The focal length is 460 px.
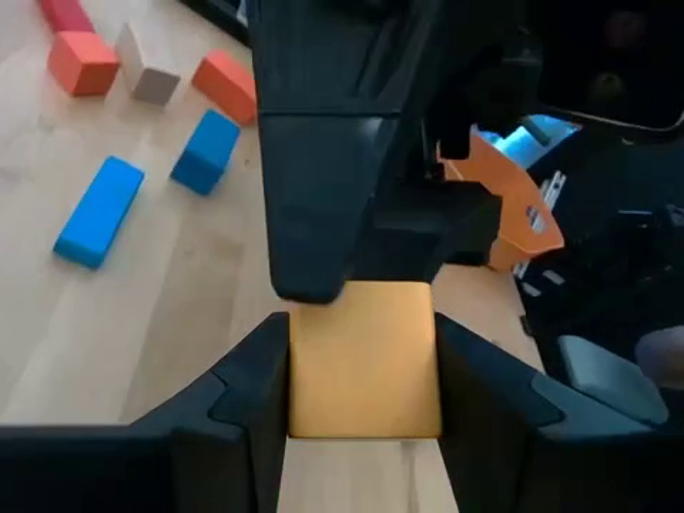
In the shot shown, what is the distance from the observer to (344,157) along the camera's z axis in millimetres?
88

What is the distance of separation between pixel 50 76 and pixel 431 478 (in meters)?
0.382

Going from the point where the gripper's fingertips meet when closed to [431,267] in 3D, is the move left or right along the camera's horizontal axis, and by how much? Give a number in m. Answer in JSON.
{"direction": "right", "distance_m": 0.024}

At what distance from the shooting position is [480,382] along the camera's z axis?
0.076 metres

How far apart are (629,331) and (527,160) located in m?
0.385

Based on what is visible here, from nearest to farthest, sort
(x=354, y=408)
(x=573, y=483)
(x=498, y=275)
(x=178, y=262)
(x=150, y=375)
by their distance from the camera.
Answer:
(x=573, y=483), (x=354, y=408), (x=150, y=375), (x=178, y=262), (x=498, y=275)

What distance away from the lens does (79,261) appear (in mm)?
240

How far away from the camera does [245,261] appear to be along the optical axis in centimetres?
32.6

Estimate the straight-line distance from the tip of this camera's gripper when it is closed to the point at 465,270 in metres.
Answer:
0.449

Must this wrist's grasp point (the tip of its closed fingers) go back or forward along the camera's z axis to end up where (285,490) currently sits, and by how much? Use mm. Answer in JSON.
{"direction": "forward", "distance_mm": 139}

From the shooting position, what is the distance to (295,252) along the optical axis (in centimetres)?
8.5

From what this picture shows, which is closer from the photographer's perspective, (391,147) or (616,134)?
(391,147)

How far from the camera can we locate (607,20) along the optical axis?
0.424 ft

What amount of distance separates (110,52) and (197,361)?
22.4cm

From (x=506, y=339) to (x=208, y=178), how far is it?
360 mm

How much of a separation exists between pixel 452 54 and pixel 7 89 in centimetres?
29.8

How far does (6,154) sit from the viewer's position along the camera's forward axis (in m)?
0.251

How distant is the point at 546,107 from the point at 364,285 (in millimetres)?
103

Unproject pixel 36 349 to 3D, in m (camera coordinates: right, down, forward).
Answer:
(-0.143, 0.044, 0.206)

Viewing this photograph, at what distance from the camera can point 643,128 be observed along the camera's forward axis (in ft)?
0.474

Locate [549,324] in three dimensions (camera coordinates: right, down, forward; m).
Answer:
(0.373, 0.123, 0.856)

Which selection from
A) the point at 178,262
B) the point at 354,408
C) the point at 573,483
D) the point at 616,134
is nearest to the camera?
the point at 573,483

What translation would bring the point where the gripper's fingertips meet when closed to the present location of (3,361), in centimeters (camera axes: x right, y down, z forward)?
(-15.4, 2.7, 8.5)

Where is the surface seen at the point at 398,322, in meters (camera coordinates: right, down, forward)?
(0.011, 0.013, 0.094)

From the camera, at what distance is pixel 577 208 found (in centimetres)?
80.9

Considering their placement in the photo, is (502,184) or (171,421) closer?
(171,421)

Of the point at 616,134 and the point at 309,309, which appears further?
the point at 616,134
